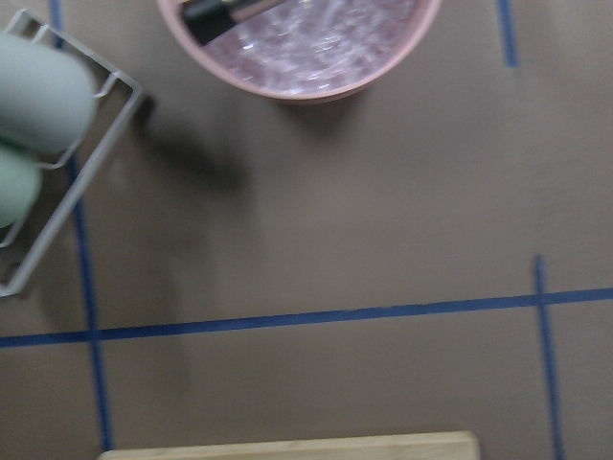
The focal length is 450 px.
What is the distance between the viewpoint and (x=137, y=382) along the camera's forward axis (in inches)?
15.79

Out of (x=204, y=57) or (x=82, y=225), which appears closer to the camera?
(x=204, y=57)

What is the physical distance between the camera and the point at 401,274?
39.3 centimetres

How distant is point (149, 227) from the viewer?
40.1cm

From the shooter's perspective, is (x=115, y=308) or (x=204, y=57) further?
(x=115, y=308)

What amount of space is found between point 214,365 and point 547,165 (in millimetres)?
343

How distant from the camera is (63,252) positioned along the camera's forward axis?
0.404 metres

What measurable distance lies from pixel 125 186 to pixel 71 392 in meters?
0.193

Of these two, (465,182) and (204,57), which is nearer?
(204,57)

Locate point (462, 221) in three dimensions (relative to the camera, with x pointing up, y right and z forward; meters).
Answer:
(0.009, 0.136, 0.391)

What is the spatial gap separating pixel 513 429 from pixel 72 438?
1.293ft

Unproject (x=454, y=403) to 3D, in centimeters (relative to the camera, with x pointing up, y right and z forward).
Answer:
(-15.0, 12.9, 39.0)

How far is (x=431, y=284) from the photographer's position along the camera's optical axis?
0.392 metres

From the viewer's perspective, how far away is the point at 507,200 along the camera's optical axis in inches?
15.34

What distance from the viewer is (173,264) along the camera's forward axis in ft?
1.314

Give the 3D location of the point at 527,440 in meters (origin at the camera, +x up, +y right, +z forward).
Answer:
(-0.181, 0.192, 0.387)

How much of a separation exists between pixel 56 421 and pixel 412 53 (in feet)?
1.512

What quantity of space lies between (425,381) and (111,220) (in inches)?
12.39

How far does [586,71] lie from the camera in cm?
38.8

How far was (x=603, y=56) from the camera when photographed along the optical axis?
38.7 centimetres

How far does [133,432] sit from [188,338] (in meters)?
0.099
